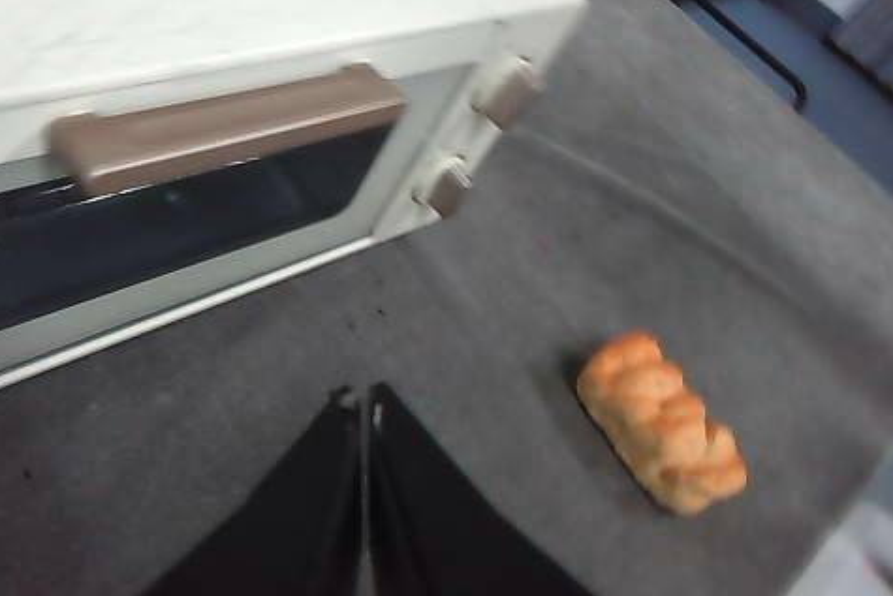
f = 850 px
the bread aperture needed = 6 centimeters
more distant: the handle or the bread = the bread
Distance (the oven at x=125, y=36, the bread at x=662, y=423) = 36 centimeters
